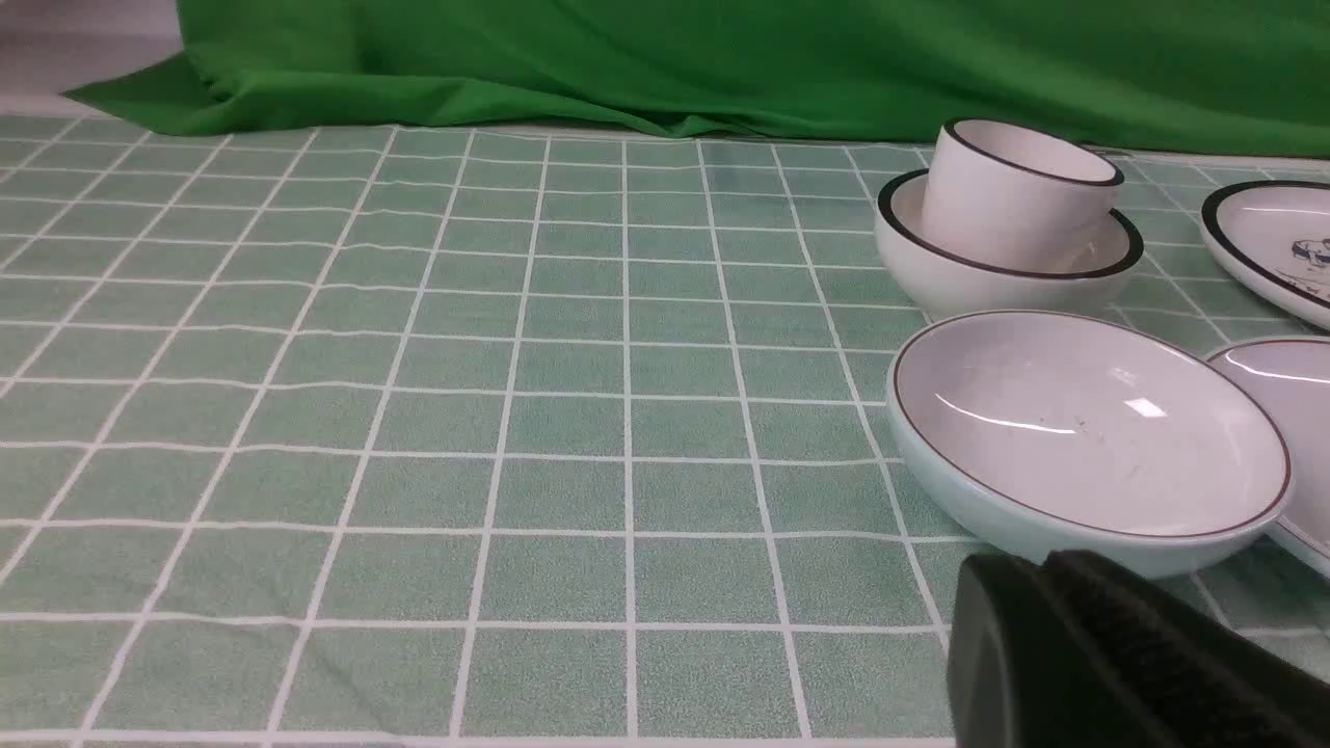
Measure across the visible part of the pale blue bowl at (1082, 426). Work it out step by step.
Physical size ≈ 12.2 cm
Opposite edges: (890, 416), (1289, 471)
Apparent size = √((1289 − 890)² + (471 − 416)²) = 403 px
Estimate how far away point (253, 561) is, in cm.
28.4
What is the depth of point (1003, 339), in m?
0.372
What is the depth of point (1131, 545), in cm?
26.6
